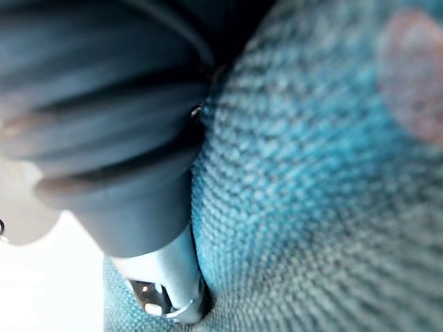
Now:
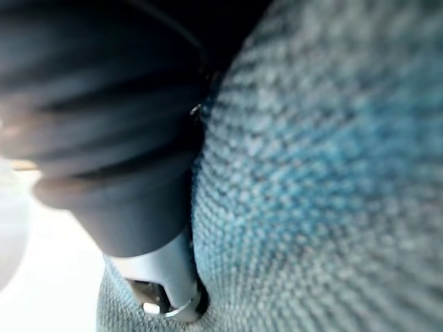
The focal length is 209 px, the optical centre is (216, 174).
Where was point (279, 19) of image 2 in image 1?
moved
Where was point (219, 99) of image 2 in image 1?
on the gripper
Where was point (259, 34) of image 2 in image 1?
on the gripper
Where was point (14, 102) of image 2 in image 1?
on the gripper
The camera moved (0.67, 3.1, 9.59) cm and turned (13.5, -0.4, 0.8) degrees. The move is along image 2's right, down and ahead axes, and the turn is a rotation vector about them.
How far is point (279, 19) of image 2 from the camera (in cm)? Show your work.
Same point in image 1: it moved, so can't triangulate
Depth ≈ 4.3 cm
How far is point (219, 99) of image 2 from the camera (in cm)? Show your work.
Same point in image 1: it moves with the camera, so can't triangulate
Depth ≈ 5.7 cm
